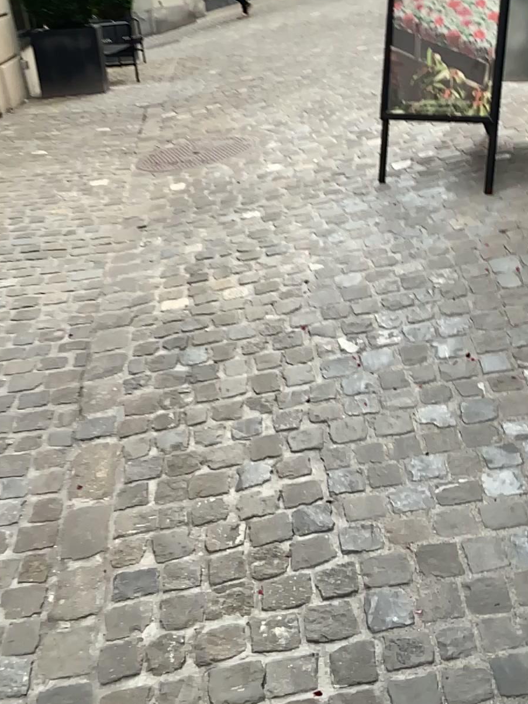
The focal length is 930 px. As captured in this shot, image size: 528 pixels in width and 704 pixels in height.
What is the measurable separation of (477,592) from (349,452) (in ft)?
1.84

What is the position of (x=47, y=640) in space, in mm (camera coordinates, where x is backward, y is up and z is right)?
(-1978, -579, -435)

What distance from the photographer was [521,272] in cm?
293

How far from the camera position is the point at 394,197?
3.68 metres

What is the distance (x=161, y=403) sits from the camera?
2.67 metres

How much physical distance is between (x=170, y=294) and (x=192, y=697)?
67.7 inches

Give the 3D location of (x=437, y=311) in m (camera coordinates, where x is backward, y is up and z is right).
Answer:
(-2.83, 0.12, 0.53)

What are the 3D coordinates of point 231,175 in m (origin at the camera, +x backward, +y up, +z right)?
(-4.42, 0.84, -0.16)

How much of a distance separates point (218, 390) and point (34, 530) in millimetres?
654

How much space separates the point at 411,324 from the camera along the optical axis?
279cm

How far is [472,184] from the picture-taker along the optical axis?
3644 millimetres

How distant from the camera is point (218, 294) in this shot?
3209mm

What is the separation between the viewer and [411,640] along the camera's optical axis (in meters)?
1.80

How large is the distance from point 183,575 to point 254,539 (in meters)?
0.17

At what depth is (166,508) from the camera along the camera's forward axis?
2.28m

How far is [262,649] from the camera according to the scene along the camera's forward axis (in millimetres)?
1853
